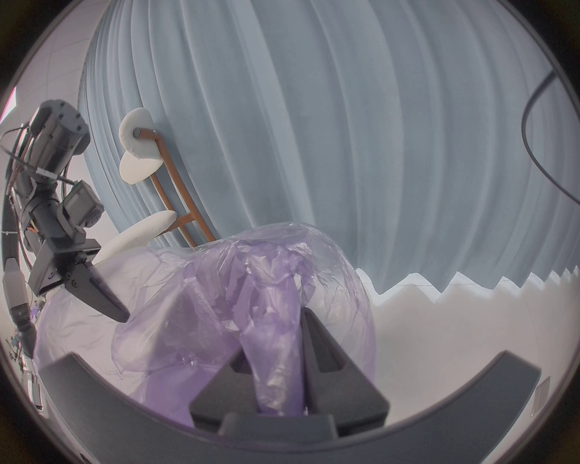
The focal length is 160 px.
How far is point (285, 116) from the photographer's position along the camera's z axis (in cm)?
26.9

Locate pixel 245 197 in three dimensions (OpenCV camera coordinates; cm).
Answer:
(-12.2, -9.8, 42.6)

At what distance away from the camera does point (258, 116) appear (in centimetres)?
35.9

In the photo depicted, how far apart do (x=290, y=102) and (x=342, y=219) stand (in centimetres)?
31.5

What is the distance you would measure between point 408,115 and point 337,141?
16.6cm

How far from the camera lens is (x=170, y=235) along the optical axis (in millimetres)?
778

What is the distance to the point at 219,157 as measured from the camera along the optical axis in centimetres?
48.0

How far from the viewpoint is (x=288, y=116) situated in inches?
10.49

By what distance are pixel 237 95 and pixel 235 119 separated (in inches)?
2.64

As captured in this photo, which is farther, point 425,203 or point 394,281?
point 394,281

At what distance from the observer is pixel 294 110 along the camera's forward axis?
0.27m

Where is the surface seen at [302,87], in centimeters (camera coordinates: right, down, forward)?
(2.8, -29.5, 24.7)

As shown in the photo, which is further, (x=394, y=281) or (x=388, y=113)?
(x=394, y=281)

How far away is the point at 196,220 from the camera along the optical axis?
1.656 ft

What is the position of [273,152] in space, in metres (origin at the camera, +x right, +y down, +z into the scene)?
(-0.043, -0.228, 0.414)

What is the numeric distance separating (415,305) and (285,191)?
561 millimetres

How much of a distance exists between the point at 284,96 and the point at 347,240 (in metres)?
0.41

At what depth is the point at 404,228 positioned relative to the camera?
12.47 inches

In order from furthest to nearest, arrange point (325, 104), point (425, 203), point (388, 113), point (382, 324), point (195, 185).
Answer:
point (195, 185), point (382, 324), point (425, 203), point (325, 104), point (388, 113)

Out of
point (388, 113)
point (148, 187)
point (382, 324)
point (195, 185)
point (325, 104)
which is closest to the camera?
point (388, 113)

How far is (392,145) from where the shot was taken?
0.23 metres

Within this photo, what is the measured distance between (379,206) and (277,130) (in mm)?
300

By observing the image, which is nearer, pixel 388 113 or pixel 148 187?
pixel 388 113
